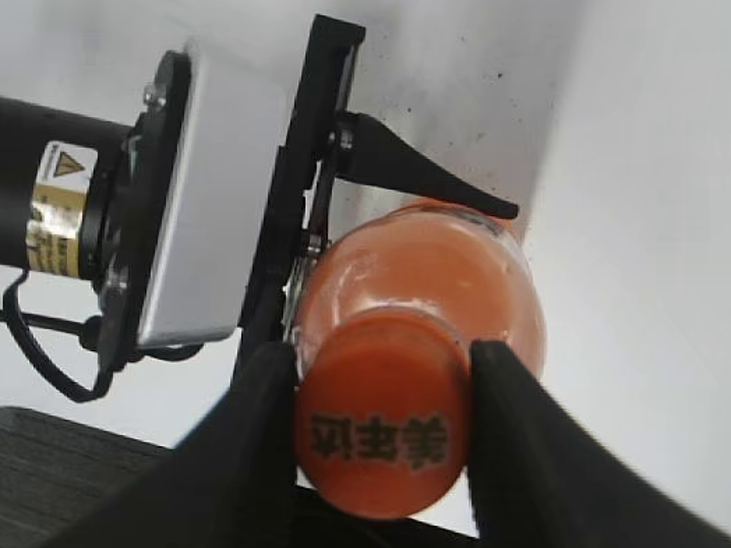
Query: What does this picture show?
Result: A rounded, shiny orange object with Chinese characters on it sits by the dark jaws of a gripper, with a pale surface behind and a black cylindrical device with a warning label at the left.
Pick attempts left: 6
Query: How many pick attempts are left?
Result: 6 attempts
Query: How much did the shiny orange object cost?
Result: The photo can't show that.
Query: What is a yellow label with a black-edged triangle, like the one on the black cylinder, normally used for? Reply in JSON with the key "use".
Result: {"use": "warning people of a hazard"}
Query: Between the point at <172, 69> and the point near <382, 435>, which is nearer the lens?
Result: The point near <382, 435>.
